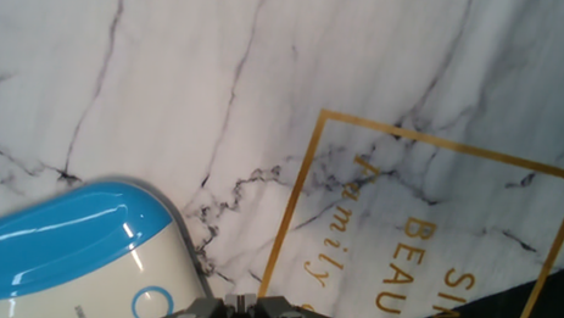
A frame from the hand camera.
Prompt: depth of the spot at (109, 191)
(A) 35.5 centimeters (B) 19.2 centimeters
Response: A

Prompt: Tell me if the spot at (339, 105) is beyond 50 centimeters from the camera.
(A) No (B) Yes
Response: A

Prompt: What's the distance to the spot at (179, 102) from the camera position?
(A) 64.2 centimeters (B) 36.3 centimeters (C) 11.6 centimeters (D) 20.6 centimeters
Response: B

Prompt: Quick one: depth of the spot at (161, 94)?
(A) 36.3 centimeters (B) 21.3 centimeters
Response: A

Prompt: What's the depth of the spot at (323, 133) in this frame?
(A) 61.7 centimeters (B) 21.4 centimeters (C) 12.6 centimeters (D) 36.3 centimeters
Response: D

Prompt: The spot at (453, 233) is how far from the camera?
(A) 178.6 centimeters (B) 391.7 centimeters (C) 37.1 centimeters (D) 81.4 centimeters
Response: C

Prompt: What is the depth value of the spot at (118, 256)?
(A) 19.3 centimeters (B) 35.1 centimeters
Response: B

